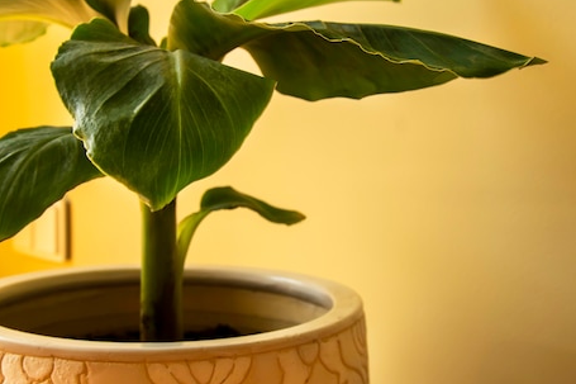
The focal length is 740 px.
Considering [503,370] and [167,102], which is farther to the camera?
[503,370]

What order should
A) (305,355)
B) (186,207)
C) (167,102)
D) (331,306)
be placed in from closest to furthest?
1. (167,102)
2. (305,355)
3. (331,306)
4. (186,207)

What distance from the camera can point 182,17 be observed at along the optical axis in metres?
0.46

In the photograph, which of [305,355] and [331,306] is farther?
[331,306]

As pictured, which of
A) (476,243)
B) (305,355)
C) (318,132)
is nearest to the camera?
(305,355)

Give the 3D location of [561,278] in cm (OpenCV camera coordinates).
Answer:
(21, 7, 58)

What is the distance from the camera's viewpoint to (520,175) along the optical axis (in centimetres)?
60

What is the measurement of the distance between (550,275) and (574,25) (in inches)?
7.6

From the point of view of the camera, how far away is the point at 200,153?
35 centimetres

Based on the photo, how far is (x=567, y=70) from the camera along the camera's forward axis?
0.57 meters

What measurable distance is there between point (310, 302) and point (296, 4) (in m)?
0.22

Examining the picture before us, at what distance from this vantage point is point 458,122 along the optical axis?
0.64 metres

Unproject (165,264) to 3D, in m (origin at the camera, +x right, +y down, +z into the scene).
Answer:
(-0.09, 0.05, 0.52)

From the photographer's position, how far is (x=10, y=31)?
2.10ft

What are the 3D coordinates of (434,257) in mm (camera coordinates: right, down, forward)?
(130, 58, 661)

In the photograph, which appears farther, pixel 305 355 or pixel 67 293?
pixel 67 293

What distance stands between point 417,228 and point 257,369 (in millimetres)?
297

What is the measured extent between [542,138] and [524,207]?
6cm

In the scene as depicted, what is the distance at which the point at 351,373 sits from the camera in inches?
18.5

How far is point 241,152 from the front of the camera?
0.84 metres

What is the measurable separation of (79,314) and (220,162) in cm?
30

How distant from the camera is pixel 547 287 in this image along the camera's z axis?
1.93ft

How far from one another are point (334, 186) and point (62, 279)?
284mm
